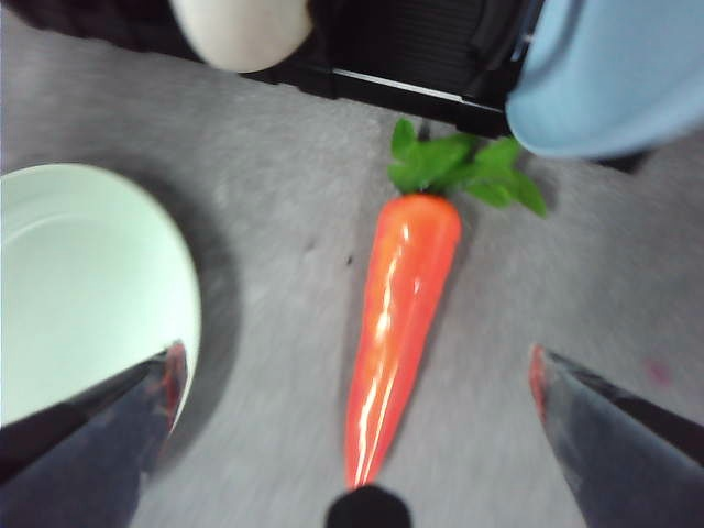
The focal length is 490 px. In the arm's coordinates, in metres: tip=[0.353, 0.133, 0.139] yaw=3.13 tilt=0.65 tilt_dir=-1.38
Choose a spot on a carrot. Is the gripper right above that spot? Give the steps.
Carrot: pixel (396, 320)
Spot straight below the gripper: (390, 375)
Offset right in the image: about 0.004 m
Offset up in the image: about 0.025 m
Image right, in the arm's axes = (cos(yaw), sin(yaw)) = (cos(3.13), sin(3.13)) = (-1.000, 0.012)
Image up, in the arm's axes = (-sin(yaw), cos(yaw)) = (-0.012, -1.000)
Move = offset right * image right + offset up * image up = 0.004 * (-1.000, 0.012) + 0.025 * (-0.012, -1.000) = (-0.004, -0.025) m
Target = tip + move = (0.353, 0.133) + (-0.004, -0.025) = (0.349, 0.108) m
Distance to move = sqrt((-0.004)^2 + (-0.025)^2) = 0.025 m
Lined up (within 0.02 m)? 0.025 >= 0.02, so no
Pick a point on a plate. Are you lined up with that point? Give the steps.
Plate: pixel (77, 286)
Spot straight below the gripper: (390, 375)
Offset right in the image: about -0.186 m
Offset up in the image: about 0.051 m
Image right, in the arm's axes = (cos(yaw), sin(yaw)) = (cos(3.13), sin(3.13)) = (-1.000, 0.012)
Image up, in the arm's axes = (-sin(yaw), cos(yaw)) = (-0.012, -1.000)
Move = offset right * image right + offset up * image up = -0.186 * (-1.000, 0.012) + 0.051 * (-0.012, -1.000) = (0.185, -0.053) m
Target = tip + move = (0.353, 0.133) + (0.185, -0.053) = (0.538, 0.080) m
Distance to move = sqrt(0.185^2 + (-0.053)^2) = 0.192 m
Lined up (within 0.02 m)? 0.192 >= 0.02, so no
